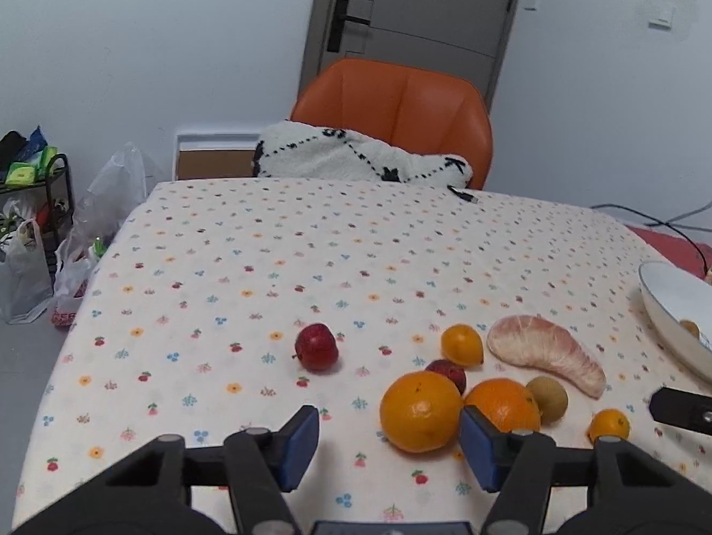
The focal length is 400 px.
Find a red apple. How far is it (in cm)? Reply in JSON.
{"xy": [316, 346], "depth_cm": 21.1}
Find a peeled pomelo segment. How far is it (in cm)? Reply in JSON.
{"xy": [548, 355], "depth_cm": 25.4}
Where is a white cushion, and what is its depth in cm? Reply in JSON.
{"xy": [360, 157], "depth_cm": 80.6}
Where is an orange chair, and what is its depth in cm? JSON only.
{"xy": [395, 115], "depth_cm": 89.9}
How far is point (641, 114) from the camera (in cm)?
95.8
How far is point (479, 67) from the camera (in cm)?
155.1
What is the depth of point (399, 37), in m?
1.372
